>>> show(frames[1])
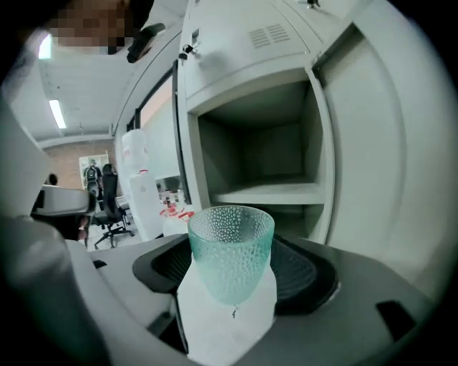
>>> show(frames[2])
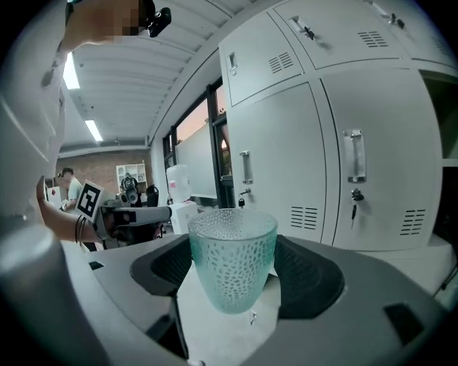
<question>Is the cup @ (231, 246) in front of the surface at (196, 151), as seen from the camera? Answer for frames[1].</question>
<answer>Yes</answer>
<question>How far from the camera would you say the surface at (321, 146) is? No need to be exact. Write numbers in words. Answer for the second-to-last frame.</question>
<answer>Seventeen centimetres</answer>
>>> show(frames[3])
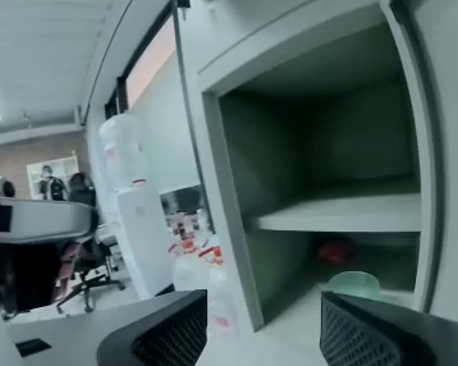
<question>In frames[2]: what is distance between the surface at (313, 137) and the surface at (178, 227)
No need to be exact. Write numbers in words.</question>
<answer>One hundred forty-five centimetres</answer>
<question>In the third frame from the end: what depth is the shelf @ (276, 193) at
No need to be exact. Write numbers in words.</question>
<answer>Twenty-three centimetres</answer>
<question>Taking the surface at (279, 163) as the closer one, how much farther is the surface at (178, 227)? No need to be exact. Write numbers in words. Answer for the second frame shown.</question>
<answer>Ninety-six centimetres</answer>
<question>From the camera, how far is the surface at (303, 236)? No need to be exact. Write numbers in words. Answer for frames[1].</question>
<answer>Thirty-two centimetres</answer>
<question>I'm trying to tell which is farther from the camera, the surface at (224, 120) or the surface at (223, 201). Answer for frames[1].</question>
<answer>The surface at (224, 120)</answer>
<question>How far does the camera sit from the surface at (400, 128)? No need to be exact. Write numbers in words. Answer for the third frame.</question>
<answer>Thirty-seven centimetres</answer>
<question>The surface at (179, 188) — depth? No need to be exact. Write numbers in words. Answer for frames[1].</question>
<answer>One hundred fifty-six centimetres</answer>
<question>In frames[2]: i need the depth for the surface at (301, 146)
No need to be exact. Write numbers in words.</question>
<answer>Twenty-three centimetres</answer>
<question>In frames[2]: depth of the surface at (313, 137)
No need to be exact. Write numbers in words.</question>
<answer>Twenty-one centimetres</answer>
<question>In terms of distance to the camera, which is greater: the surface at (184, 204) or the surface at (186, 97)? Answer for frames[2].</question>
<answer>The surface at (186, 97)</answer>
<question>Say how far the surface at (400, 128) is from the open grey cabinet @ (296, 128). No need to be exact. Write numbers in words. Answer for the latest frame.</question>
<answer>Twenty-nine centimetres</answer>
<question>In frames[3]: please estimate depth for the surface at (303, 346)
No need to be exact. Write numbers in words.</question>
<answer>Twenty-four centimetres</answer>
